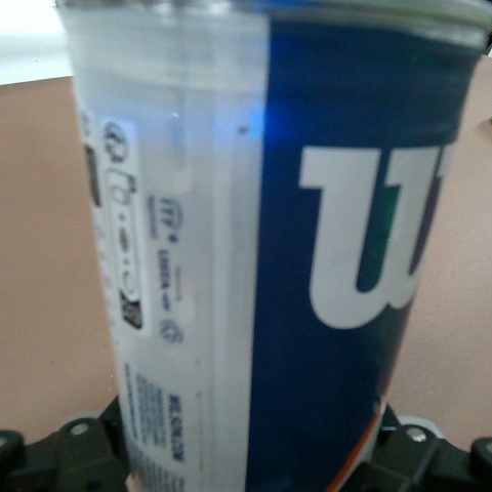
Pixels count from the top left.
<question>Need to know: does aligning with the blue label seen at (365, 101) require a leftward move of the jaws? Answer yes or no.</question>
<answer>no</answer>
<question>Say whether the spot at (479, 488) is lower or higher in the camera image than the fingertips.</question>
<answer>lower</answer>
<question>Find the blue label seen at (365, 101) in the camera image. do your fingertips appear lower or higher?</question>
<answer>lower</answer>
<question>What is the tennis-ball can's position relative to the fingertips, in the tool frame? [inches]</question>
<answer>right by 0.3 inches, up by 3.5 inches and back by 3.8 inches</answer>
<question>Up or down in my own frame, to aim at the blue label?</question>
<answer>up</answer>
